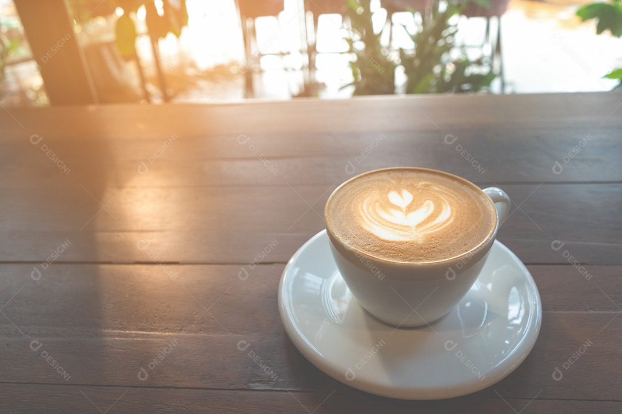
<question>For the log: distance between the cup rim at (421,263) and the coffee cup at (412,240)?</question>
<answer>2.9 centimeters</answer>
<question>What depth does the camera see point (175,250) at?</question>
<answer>44.0 centimeters</answer>
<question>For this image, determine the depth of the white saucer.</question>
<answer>33.5 centimeters</answer>
